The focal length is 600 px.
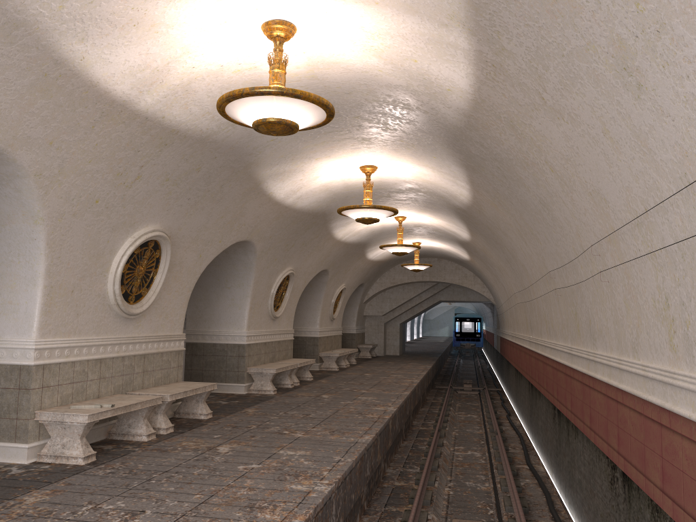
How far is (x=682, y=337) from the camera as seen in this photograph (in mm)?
3535

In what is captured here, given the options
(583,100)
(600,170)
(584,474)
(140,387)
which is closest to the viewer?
(583,100)

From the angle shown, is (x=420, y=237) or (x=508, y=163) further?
(x=420, y=237)

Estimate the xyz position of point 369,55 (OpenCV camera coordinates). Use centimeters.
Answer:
(20, -191, 559)

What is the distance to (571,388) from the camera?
7435 millimetres

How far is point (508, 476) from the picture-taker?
9.47 meters

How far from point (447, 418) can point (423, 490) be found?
22.5 ft

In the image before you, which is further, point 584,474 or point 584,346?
point 584,474

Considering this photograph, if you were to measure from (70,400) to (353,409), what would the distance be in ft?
15.6

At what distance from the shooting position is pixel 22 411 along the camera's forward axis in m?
6.09

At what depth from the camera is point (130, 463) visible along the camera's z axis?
20.1 feet

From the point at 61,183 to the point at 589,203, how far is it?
4.83 metres

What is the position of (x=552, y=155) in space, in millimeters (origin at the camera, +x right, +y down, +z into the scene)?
(1699, -877, 4999)

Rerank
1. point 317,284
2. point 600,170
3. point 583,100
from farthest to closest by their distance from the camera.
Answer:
point 317,284
point 600,170
point 583,100

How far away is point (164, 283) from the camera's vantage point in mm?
8550

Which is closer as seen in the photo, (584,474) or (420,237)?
(584,474)

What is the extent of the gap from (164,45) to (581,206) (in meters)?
3.82

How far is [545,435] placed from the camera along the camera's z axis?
10.8 metres

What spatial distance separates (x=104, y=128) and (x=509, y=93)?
376cm

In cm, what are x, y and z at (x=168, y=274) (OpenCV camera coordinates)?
(-256, 19, 858)

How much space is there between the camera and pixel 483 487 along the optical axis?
9674 mm

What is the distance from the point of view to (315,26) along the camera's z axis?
5.19m

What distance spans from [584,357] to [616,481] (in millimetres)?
1335
